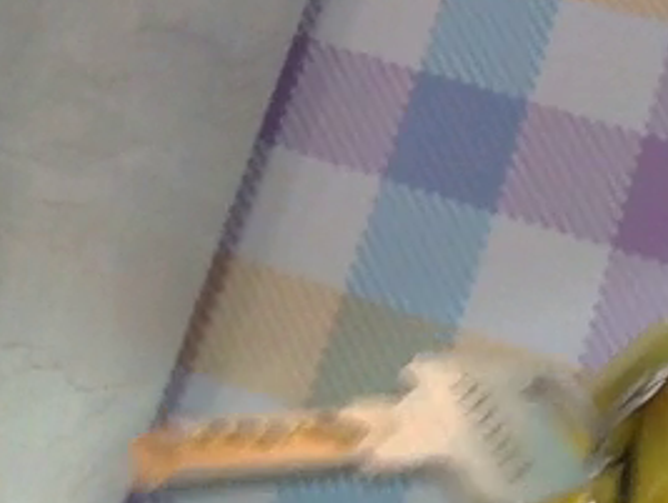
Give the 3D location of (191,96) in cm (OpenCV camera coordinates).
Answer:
(-7.7, -8.6, 54.3)

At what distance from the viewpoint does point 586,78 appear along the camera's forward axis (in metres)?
0.71

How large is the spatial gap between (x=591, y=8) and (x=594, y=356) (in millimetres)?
259

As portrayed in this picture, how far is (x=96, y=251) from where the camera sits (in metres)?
0.50

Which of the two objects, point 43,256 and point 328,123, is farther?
point 328,123

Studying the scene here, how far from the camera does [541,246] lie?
0.70m

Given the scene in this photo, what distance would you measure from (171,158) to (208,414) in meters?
0.25

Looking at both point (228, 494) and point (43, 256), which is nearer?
point (43, 256)

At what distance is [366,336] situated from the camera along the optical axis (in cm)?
71.8

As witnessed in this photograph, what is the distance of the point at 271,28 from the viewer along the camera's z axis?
62.3cm

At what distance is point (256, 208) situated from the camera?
74.4cm

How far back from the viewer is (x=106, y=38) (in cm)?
43.6

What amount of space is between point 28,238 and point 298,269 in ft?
1.04

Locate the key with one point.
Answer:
(303, 439)

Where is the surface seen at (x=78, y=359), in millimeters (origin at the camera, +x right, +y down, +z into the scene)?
(-127, 53, 520)

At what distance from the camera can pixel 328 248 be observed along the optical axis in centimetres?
73.1

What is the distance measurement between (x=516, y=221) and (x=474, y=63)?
0.12 meters
